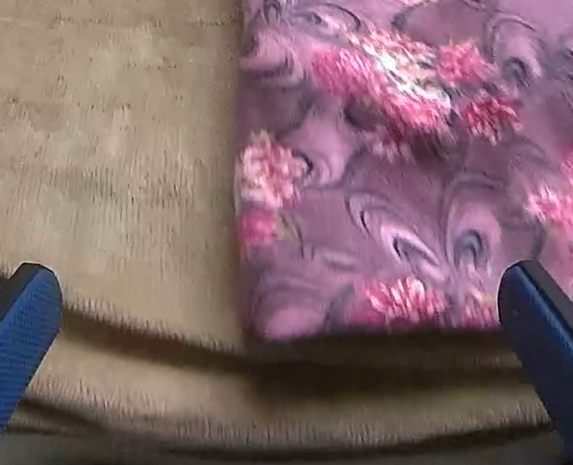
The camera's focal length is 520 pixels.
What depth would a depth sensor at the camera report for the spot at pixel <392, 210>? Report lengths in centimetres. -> about 18.1 centimetres
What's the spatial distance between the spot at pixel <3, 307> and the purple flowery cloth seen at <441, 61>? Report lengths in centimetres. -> about 18.0 centimetres
